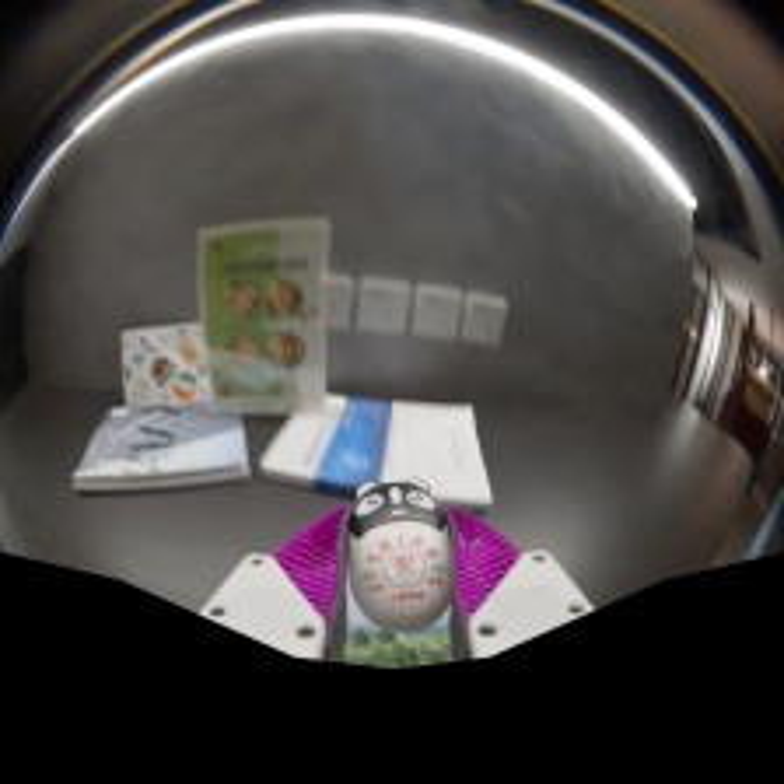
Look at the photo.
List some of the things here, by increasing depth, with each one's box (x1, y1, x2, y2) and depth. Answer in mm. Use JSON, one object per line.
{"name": "green menu sign", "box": [200, 217, 329, 413], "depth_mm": 419}
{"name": "white and blue book", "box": [259, 396, 494, 511], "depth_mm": 435}
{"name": "white patterned card", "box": [122, 322, 210, 410], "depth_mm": 460}
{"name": "white wall socket", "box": [326, 273, 354, 332], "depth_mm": 516}
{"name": "white wall socket", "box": [357, 276, 410, 336], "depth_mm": 542}
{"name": "white wall socket", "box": [413, 284, 462, 340], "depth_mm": 562}
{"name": "white wall socket", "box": [462, 290, 508, 346], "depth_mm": 585}

